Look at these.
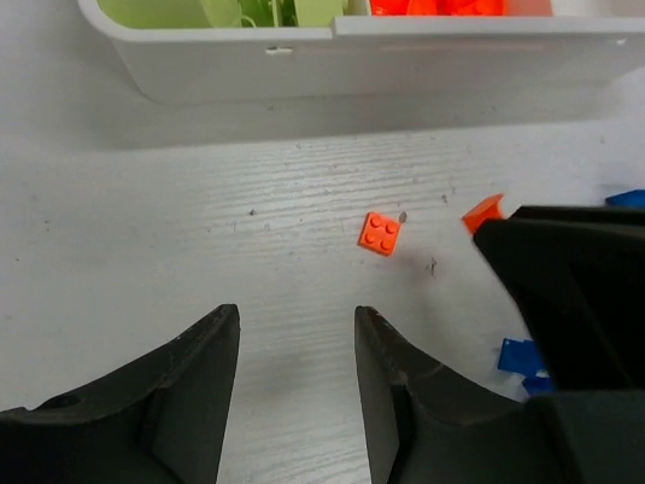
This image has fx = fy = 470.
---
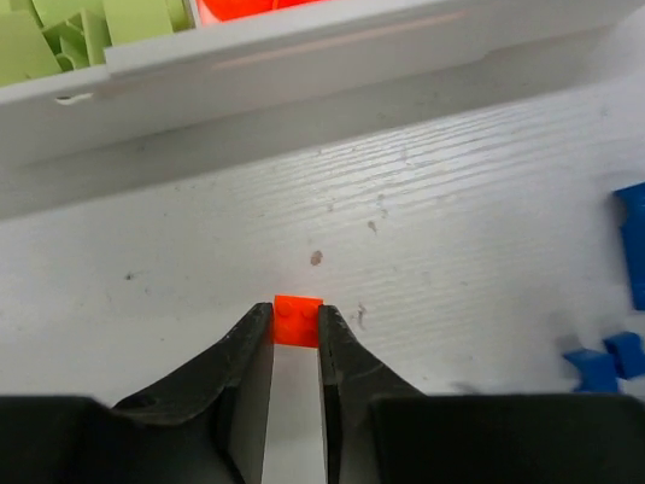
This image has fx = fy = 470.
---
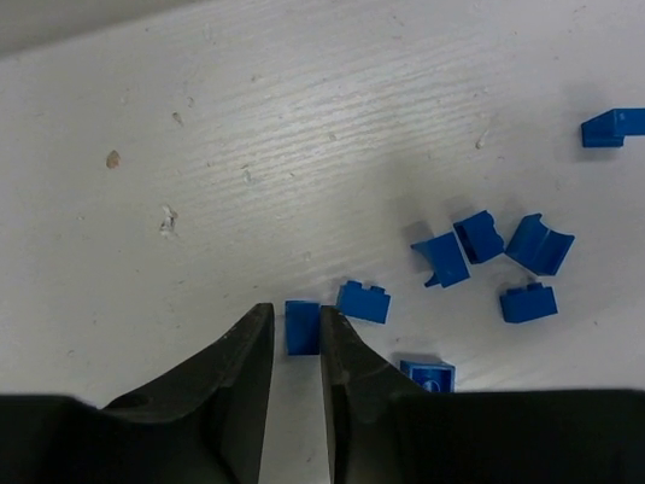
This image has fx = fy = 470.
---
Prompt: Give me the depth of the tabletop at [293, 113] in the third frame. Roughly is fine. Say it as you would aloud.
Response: Sixteen centimetres

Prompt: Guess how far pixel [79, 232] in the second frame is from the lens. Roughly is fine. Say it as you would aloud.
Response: Eighteen centimetres

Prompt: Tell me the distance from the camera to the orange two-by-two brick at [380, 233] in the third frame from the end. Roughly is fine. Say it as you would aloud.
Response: Twenty-two centimetres

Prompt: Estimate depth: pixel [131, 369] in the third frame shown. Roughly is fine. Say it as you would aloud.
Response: Fifteen centimetres

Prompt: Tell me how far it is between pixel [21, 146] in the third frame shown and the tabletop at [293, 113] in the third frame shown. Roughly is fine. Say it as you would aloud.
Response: Nine centimetres

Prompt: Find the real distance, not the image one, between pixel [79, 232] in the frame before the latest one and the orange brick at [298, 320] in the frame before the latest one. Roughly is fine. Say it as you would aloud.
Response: Nine centimetres

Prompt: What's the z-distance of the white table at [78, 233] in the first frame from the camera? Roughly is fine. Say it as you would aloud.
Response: Nineteen centimetres

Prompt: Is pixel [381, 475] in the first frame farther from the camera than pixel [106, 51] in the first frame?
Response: Nope

